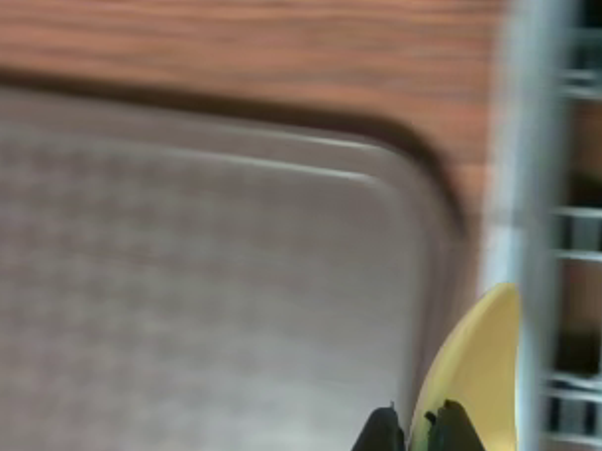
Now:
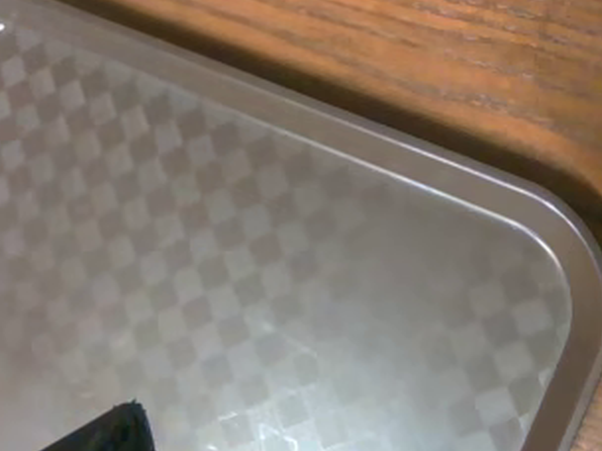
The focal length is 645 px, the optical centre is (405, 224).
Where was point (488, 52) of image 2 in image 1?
[296, 31]
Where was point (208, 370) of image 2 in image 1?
[114, 381]
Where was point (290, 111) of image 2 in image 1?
[130, 125]
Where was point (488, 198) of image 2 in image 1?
[325, 160]
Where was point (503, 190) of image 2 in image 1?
[336, 149]
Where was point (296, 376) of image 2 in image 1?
[195, 364]
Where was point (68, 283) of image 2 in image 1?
out of view
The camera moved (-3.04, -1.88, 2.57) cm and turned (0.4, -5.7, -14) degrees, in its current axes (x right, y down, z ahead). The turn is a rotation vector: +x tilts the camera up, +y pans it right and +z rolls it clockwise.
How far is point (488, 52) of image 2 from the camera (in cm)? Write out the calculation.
Match in image 1: (296, 31)
Lens distortion: small
Without the rotation = (296, 31) rotated by (-0.4, 5.7, 14) degrees = (409, 25)
Parallax in x = 409 - 488 = -79 px
Pixels from centre = 409 - 405 = 4 px
Depth = (focal length × move right - pixels from centre × move ahead) / parallax = (645 × (-3.04) - 4 × 2.57) / (-79) = (-1960.8 - 10.28) / (-79) = -1971.08 / (-79) = 25.0 cm
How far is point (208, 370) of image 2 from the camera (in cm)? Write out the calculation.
Match in image 1: (114, 381)
Lens distortion: small
Without the rotation = (114, 381) rotated by (-0.4, 5.7, 14) degrees = (159, 315)
Parallax in y = 315 - 370 = -55 px
Pixels from centre = 315 - 224 = 91 px
Depth = (focal length × move down - pixels from centre × move ahead) / parallax = (645 × (-1.88) - 91 × 2.57) / (-55) = (-1212.6 - 233.87) / (-55) = -1446.47 / (-55) = 26.3 cm
